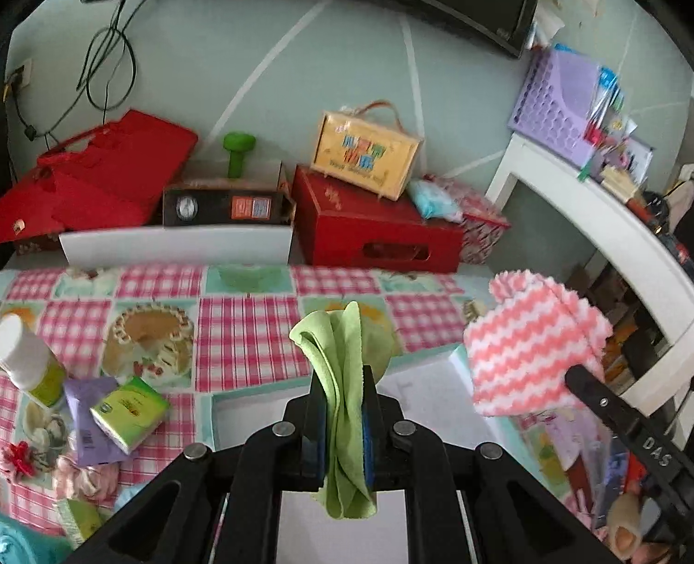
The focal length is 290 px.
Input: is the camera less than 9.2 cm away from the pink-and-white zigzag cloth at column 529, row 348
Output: no
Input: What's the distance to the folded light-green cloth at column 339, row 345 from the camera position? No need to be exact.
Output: approx. 11 cm
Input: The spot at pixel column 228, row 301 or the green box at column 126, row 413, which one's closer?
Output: the green box at column 126, row 413
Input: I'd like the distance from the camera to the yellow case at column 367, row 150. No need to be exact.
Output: approx. 52 cm
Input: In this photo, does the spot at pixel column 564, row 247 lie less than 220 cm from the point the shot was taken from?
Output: yes
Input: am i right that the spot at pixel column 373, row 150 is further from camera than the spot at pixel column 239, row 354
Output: yes
